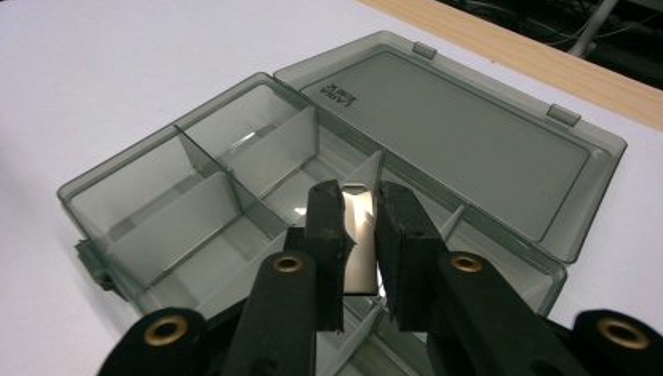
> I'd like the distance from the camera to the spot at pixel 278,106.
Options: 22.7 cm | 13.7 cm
22.7 cm
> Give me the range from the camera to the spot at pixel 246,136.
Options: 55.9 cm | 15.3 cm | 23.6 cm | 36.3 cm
23.6 cm
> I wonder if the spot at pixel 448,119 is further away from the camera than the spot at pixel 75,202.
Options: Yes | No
Yes
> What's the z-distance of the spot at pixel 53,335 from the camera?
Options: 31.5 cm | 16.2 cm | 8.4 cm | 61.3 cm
16.2 cm
